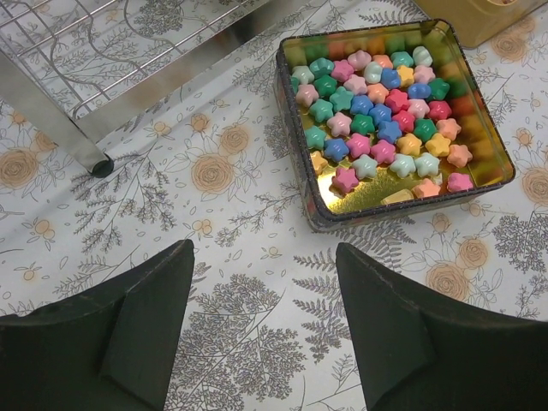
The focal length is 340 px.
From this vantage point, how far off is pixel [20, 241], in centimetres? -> 29.0 centimeters
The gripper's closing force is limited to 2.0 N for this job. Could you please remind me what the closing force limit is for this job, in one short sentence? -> The closing force limit for this job is 2.0 N.
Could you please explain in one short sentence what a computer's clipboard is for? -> It temporarily stores copied or cut content so that you can paste it elsewhere.
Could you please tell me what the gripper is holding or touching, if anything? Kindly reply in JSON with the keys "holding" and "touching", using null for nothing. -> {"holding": null, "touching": null}
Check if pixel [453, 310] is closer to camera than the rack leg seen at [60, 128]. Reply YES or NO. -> YES
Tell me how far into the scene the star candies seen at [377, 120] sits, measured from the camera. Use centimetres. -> 32.4 centimeters
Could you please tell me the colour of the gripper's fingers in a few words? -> Black or very dark grey.
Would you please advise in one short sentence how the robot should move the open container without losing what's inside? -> Grip it firmly by its sides, keep it level and move it slowly so that nothing spills out.
